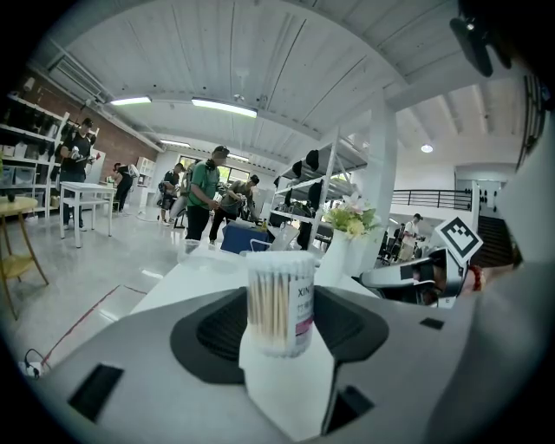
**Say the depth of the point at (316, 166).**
The point at (316, 166) sits about 4.5 ft away.

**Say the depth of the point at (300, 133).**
The point at (300, 133) sits about 7.7 ft away.

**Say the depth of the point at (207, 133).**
The point at (207, 133) sits about 10.7 ft away.

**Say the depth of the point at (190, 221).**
The point at (190, 221) sits about 4.9 ft away.

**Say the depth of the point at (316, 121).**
The point at (316, 121) sits about 6.9 ft away.

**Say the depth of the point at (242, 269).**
The point at (242, 269) sits about 1.6 ft away.

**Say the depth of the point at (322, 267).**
1.5 ft from the camera.

